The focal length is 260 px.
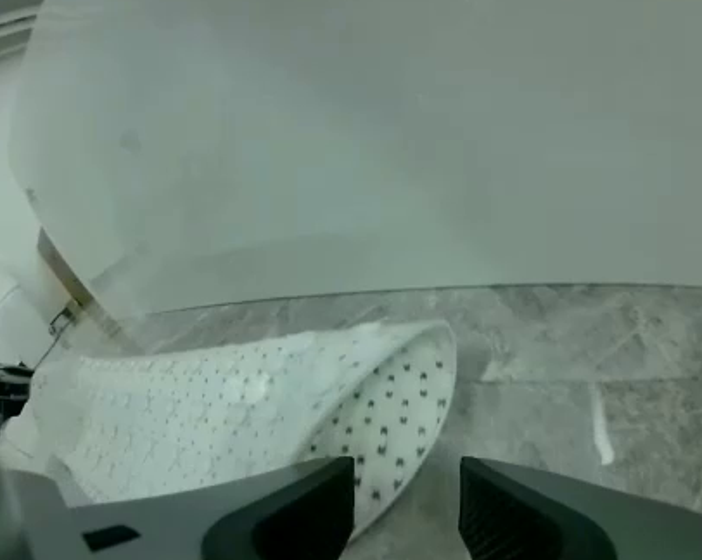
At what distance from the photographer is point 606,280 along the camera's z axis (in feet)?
0.557

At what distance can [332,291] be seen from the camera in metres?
0.301

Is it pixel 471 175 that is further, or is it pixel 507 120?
pixel 471 175

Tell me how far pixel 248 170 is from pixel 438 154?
17.2 centimetres

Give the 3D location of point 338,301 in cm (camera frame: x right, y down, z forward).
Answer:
(-1.5, 2.3, 28.8)

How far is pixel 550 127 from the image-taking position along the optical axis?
0.136 meters

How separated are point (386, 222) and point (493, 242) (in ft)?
0.308

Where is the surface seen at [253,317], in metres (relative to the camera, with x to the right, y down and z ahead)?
(-0.125, 0.044, 0.329)

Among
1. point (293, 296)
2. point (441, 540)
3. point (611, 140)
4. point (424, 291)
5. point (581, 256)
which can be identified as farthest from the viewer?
point (293, 296)

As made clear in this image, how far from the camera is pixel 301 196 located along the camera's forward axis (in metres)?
0.243

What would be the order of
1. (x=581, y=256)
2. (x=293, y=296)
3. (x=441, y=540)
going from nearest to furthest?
(x=441, y=540), (x=581, y=256), (x=293, y=296)

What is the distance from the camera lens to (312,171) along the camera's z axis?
0.224m

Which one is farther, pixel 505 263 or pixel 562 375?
pixel 505 263

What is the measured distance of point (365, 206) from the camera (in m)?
0.226

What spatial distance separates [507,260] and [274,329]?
9.82 inches

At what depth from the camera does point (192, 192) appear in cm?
28.4

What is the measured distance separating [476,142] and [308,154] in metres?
0.131

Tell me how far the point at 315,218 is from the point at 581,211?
228 millimetres

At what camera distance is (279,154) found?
225 mm

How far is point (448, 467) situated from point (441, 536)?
40 mm

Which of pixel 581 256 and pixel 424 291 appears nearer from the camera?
pixel 581 256

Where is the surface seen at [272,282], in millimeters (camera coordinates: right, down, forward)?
(-98, 2, 329)

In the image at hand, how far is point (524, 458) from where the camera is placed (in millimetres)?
104
